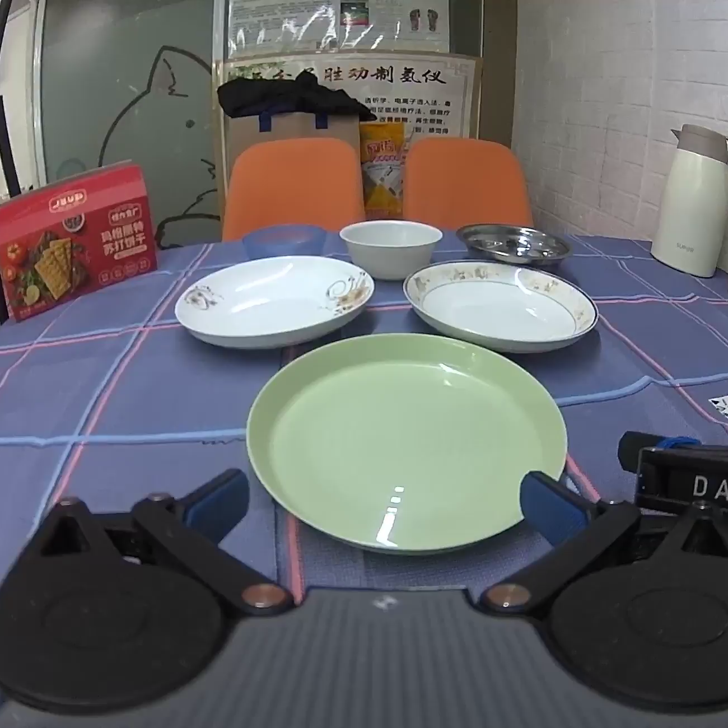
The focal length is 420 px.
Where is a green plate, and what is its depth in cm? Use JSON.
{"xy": [390, 441], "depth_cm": 23.7}
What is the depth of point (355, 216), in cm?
94.3
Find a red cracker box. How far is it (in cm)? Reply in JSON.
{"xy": [75, 236], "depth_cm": 39.5}
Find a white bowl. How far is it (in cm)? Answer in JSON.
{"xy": [390, 248], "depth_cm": 40.2}
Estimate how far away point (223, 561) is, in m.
0.069
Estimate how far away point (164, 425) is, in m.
0.240
